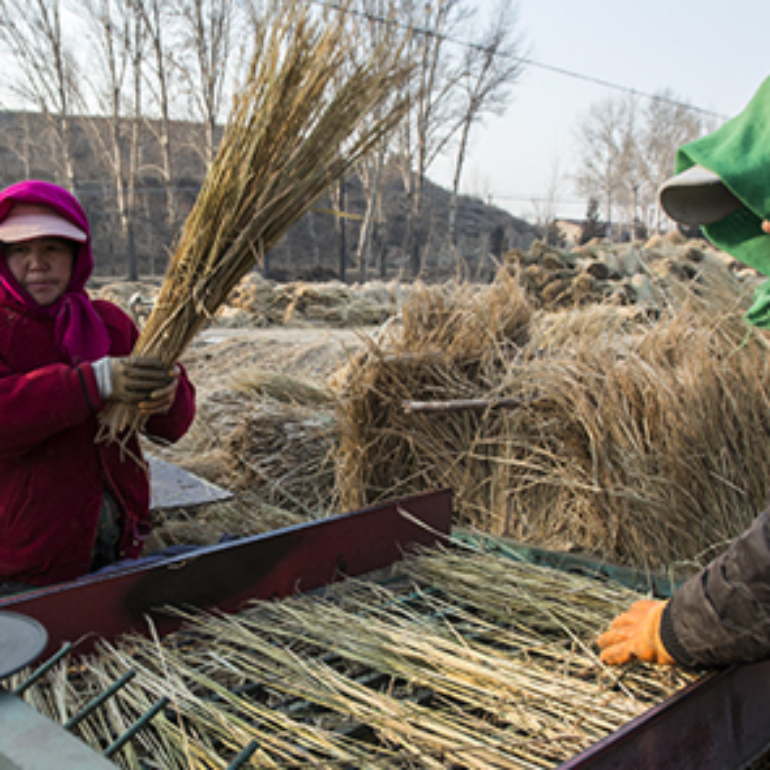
closest to lens, the straw bundle held in hand located at (272, 168) or the pink baseball cap located at (37, 225):
The straw bundle held in hand
sensor-to-surface at (291, 74) distance:
1.82 m
distance between the straw bundle held in hand located at (272, 168) and the pink baseball cap located at (37, 225):
0.60 m
the surface at (572, 418) depth value:
2.80 m
